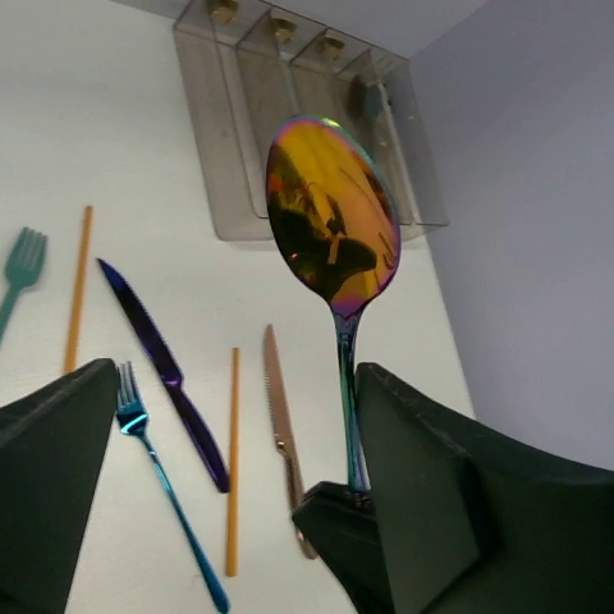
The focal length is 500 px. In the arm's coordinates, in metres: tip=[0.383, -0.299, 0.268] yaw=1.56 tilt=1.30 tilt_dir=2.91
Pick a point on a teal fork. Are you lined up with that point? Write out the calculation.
Teal fork: at (23, 267)
Spot straight below the gripper: (19, 437)
Offset right in the image ≈ -0.019 m
Offset up in the image ≈ 0.112 m
Image right, in the arm's axes = (cos(yaw), sin(yaw)) = (cos(1.56), sin(1.56)) = (0.011, 1.000)
Image up, in the arm's axes = (-sin(yaw), cos(yaw)) = (-1.000, 0.011)
Move = offset right · image right + offset up · image up = -0.019 · (0.011, 1.000) + 0.112 · (-1.000, 0.011) = (-0.112, -0.018) m
Goal = tip + move = (0.383, -0.299) + (-0.112, -0.018) = (0.271, -0.317) m
Length of the move = √((-0.112)² + (-0.018)²) = 0.113 m
Lined up (within 0.02 m)? 0.113 ≥ 0.02, so no
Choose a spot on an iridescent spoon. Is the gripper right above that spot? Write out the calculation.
Iridescent spoon: at (337, 233)
Spot straight below the gripper: (19, 437)
Offset right in the image ≈ -0.001 m
Offset up in the image ≈ 0.027 m
Image right, in the arm's axes = (cos(yaw), sin(yaw)) = (cos(1.56), sin(1.56)) = (0.011, 1.000)
Image up, in the arm's axes = (-sin(yaw), cos(yaw)) = (-1.000, 0.011)
Move = offset right · image right + offset up · image up = -0.001 · (0.011, 1.000) + 0.027 · (-1.000, 0.011) = (-0.027, -0.001) m
Goal = tip + move = (0.383, -0.299) + (-0.027, -0.001) = (0.356, -0.300) m
Length of the move = √((-0.027)² + (-0.001)²) = 0.027 m
Lined up (within 0.02 m)? 0.027 ≥ 0.02, so no
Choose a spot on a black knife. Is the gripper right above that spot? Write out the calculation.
Black knife: at (165, 365)
Spot straight below the gripper: (19, 437)
Offset right in the image ≈ 0.100 m
Offset up in the image ≈ 0.064 m
Image right, in the arm's axes = (cos(yaw), sin(yaw)) = (cos(1.56), sin(1.56)) = (0.011, 1.000)
Image up, in the arm's axes = (-sin(yaw), cos(yaw)) = (-1.000, 0.011)
Move = offset right · image right + offset up · image up = 0.100 · (0.011, 1.000) + 0.064 · (-1.000, 0.011) = (-0.063, 0.101) m
Goal = tip + move = (0.383, -0.299) + (-0.063, 0.101) = (0.320, -0.198) m
Length of the move = √((-0.063)² + 0.101²) = 0.119 m
Lined up (within 0.02 m)? 0.119 ≥ 0.02, so no
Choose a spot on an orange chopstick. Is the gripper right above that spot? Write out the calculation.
Orange chopstick: at (88, 210)
Spot straight below the gripper: (19, 437)
Offset right in the image ≈ 0.022 m
Offset up in the image ≈ 0.177 m
Image right, in the arm's axes = (cos(yaw), sin(yaw)) = (cos(1.56), sin(1.56)) = (0.011, 1.000)
Image up, in the arm's axes = (-sin(yaw), cos(yaw)) = (-1.000, 0.011)
Move = offset right · image right + offset up · image up = 0.022 · (0.011, 1.000) + 0.177 · (-1.000, 0.011) = (-0.177, 0.024) m
Goal = tip + move = (0.383, -0.299) + (-0.177, 0.024) = (0.206, -0.275) m
Length of the move = √((-0.177)² + 0.024²) = 0.179 m
Lined up (within 0.02 m)? 0.179 ≥ 0.02, so no
